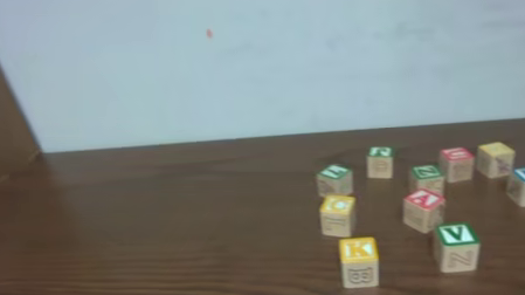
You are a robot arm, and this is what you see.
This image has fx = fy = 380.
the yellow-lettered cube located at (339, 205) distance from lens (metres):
0.38
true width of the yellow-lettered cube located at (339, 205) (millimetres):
34
